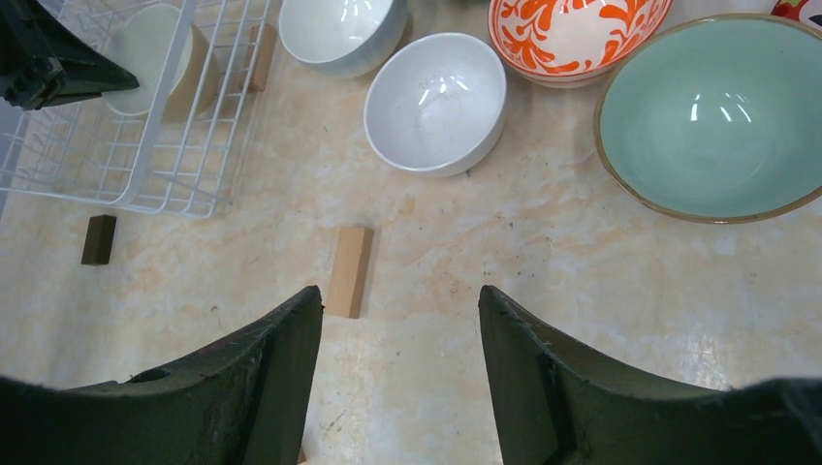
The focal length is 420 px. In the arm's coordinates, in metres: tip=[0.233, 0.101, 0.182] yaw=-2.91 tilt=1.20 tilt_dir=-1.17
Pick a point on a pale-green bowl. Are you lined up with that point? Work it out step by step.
Pale-green bowl: at (709, 116)
Going straight down, the gripper lands at: (502, 328)
Gap right in the picture ≈ 0.142 m
Gap up in the picture ≈ 0.122 m
Picture right, in the arm's axes = (cos(yaw), sin(yaw)) = (cos(-2.91), sin(-2.91)) = (-0.973, -0.230)
Picture up, in the arm's axes = (-sin(yaw), cos(yaw)) = (0.230, -0.973)
Move = gap right · picture right + gap up · picture up = 0.142 · (-0.973, -0.230) + 0.122 · (0.230, -0.973) = (-0.110, -0.151) m
Goal = tip + move = (0.233, 0.101) + (-0.110, -0.151) = (0.123, -0.050) m
Distance to move = √((-0.110)² + (-0.151)²) = 0.187 m
Lined up (within 0.02 m)? 0.187 ≥ 0.02, so no
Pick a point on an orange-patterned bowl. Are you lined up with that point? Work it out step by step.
Orange-patterned bowl: at (563, 39)
Going straight down, the gripper lands at: (502, 328)
Gap right in the picture ≈ 0.065 m
Gap up in the picture ≈ 0.212 m
Picture right, in the arm's axes = (cos(yaw), sin(yaw)) = (cos(-2.91), sin(-2.91)) = (-0.973, -0.230)
Picture up, in the arm's axes = (-sin(yaw), cos(yaw)) = (0.230, -0.973)
Move = gap right · picture right + gap up · picture up = 0.065 · (-0.973, -0.230) + 0.212 · (0.230, -0.973) = (-0.014, -0.221) m
Goal = tip + move = (0.233, 0.101) + (-0.014, -0.221) = (0.219, -0.120) m
Distance to move = √((-0.014)² + (-0.221)²) = 0.221 m
Lined up (within 0.02 m)? 0.221 ≥ 0.02, so no
